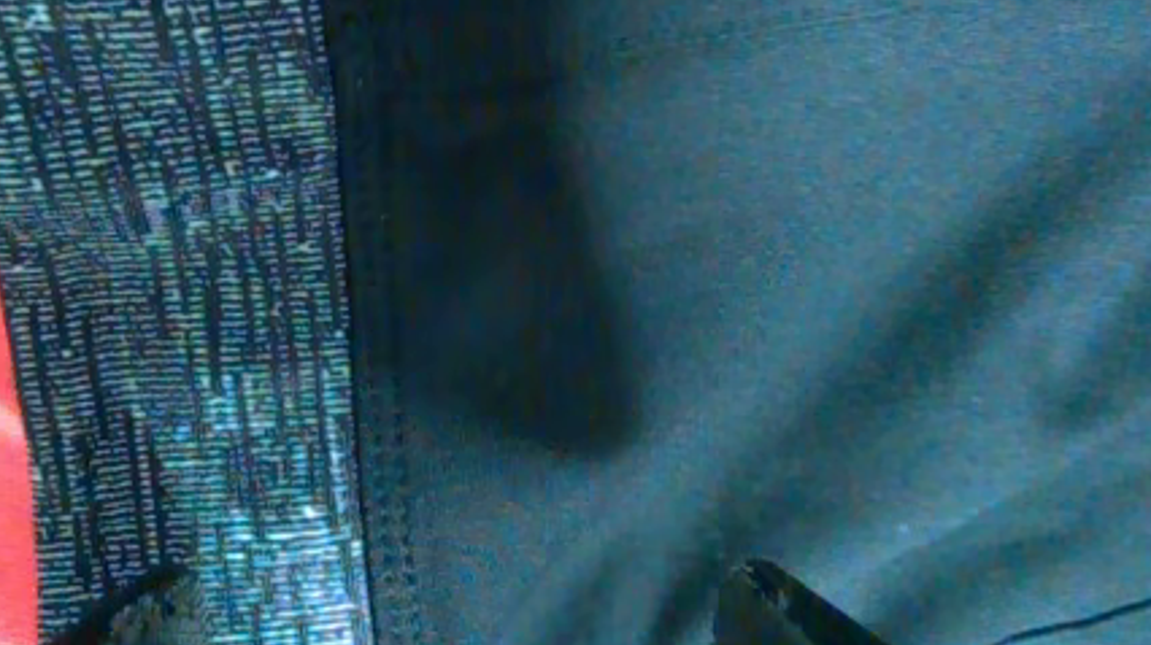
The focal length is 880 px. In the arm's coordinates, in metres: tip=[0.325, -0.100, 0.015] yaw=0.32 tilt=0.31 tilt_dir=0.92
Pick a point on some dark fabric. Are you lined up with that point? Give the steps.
Dark fabric: pixel (828, 90)
Going straight down, the gripper lands at: (415, 501)
Error right in the image: about 0.057 m
Error up in the image: about 0.053 m
Image right, in the arm's axes = (cos(yaw), sin(yaw)) = (cos(0.32), sin(0.32)) = (0.949, 0.315)
Image up, in the arm's axes = (-sin(yaw), cos(yaw)) = (-0.315, 0.949)
Move = error right * image right + error up * image up = 0.057 * (0.949, 0.315) + 0.053 * (-0.315, 0.949) = (0.037, 0.068) m
Goal = tip + move = (0.325, -0.100) + (0.037, 0.068) = (0.362, -0.032) m
Distance to move = sqrt(0.037^2 + 0.068^2) = 0.077 m
Lined up (within 0.02 m)? 0.077 >= 0.02, so no
